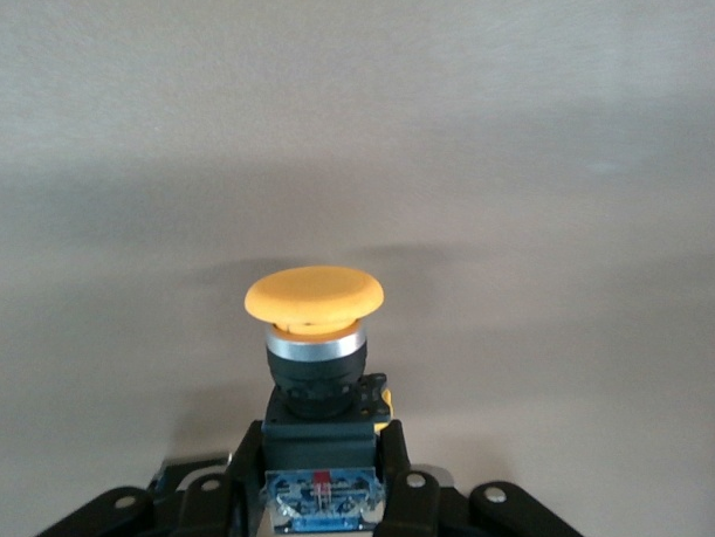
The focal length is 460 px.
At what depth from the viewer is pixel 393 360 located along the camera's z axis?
20.0 cm

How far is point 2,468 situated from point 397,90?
0.813 ft

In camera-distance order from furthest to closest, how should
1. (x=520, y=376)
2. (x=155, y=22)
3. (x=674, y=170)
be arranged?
(x=520, y=376)
(x=674, y=170)
(x=155, y=22)

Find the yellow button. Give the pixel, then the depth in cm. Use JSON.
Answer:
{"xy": [313, 338], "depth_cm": 12.0}

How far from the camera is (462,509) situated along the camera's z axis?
111 millimetres

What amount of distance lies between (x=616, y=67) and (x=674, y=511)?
0.728ft

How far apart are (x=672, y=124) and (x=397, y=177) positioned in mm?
106

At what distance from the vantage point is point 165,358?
0.645 feet

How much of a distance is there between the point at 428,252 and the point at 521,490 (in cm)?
9.7

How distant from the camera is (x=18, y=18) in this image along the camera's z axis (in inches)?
6.07

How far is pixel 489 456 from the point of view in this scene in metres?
0.218

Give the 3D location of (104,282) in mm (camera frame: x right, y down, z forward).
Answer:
(-104, 6, 185)

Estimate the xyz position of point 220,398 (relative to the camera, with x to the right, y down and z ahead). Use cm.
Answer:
(-6.2, 5.9, 20.4)

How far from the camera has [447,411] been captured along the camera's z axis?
20.9cm

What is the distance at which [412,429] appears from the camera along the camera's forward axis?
8.35 inches

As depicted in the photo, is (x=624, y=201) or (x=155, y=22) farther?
(x=624, y=201)

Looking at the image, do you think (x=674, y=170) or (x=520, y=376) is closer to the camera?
(x=674, y=170)

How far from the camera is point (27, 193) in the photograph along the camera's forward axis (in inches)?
6.80
